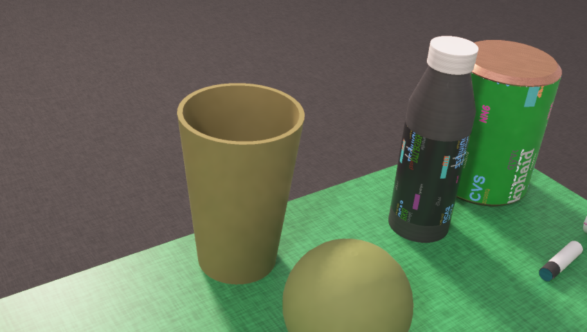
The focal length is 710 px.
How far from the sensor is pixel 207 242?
44.3cm

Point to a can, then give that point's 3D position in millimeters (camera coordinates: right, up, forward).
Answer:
[507, 120], at (152, 32, 505)

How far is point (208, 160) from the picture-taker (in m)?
0.400

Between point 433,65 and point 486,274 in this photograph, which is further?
point 486,274

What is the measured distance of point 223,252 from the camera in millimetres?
441

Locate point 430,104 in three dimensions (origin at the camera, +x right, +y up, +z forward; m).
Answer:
(0.087, 0.040, 0.454)

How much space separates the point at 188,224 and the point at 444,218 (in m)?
1.276

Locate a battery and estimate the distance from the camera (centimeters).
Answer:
(560, 261), 48.3 centimeters

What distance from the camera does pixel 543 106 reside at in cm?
50.5

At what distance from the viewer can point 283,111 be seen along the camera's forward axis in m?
0.443

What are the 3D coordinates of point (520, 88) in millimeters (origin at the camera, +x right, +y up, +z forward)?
(156, 53, 491)

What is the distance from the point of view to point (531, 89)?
19.36 inches

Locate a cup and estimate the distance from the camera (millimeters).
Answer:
(239, 175), 401 millimeters

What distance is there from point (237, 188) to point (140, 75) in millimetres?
2054

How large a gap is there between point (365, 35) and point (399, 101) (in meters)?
0.551

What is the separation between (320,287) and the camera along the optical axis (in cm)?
36.8

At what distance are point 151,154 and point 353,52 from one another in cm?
100.1

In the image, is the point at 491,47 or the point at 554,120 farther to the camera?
the point at 554,120

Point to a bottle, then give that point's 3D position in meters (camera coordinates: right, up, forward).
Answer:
(435, 142), at (0.092, 0.015, 0.462)

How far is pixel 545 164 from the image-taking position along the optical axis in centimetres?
206.2

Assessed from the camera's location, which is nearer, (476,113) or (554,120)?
(476,113)
